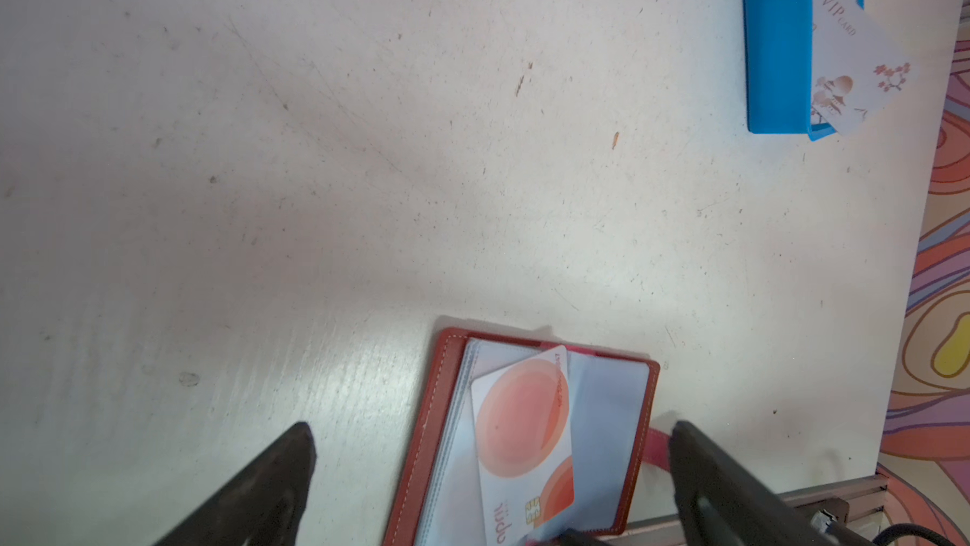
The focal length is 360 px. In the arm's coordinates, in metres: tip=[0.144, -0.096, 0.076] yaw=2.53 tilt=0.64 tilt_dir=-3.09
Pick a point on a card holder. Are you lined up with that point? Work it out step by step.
Card holder: pixel (436, 524)
Spot straight below the gripper: (404, 354)
Gap right in the picture ≈ 0.012 m
Gap up in the picture ≈ -0.076 m
Picture right, in the arm's axes = (cos(yaw), sin(yaw)) = (cos(2.53), sin(2.53)) = (-0.819, 0.574)
Picture up, in the arm's axes = (-sin(yaw), cos(yaw)) = (-0.574, -0.819)
Move = gap right * picture right + gap up * picture up = 0.012 * (-0.819, 0.574) + (-0.076) * (-0.574, -0.819) = (0.034, 0.069) m
Goal = tip + move = (0.144, -0.096) + (0.034, 0.069) = (0.178, -0.027) m
Distance to move = sqrt(0.034^2 + 0.069^2) = 0.077 m
Lined up (within 0.02 m)? 0.077 >= 0.02, so no
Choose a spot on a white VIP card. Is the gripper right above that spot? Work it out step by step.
White VIP card: pixel (864, 70)
Spot straight below the gripper: (404, 354)
Gap right in the picture ≈ 0.303 m
Gap up in the picture ≈ 0.144 m
Picture right, in the arm's axes = (cos(yaw), sin(yaw)) = (cos(2.53), sin(2.53)) = (-0.819, 0.574)
Picture up, in the arm's axes = (-sin(yaw), cos(yaw)) = (-0.574, -0.819)
Move = gap right * picture right + gap up * picture up = 0.303 * (-0.819, 0.574) + 0.144 * (-0.574, -0.819) = (-0.331, 0.056) m
Goal = tip + move = (0.144, -0.096) + (-0.331, 0.056) = (-0.187, -0.040) m
Distance to move = sqrt((-0.331)^2 + 0.056^2) = 0.336 m
Lined up (within 0.02 m)? 0.336 >= 0.02, so no
